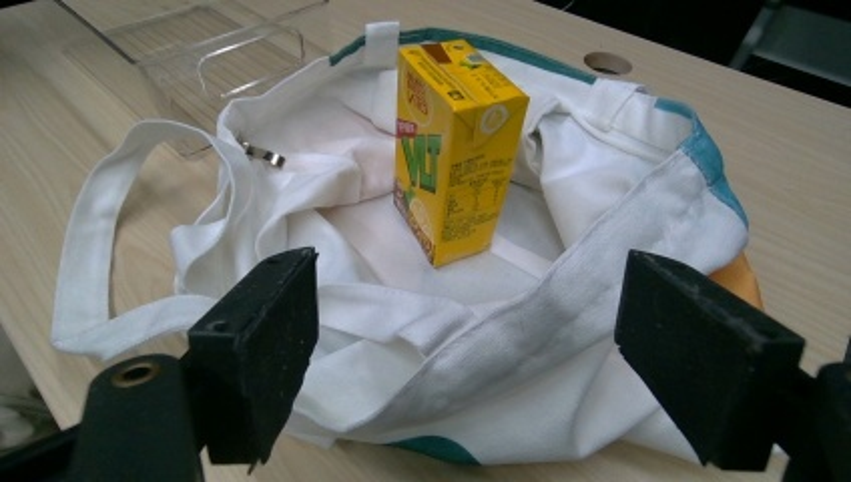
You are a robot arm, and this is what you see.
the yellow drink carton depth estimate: 0.198 m
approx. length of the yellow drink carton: 0.121 m
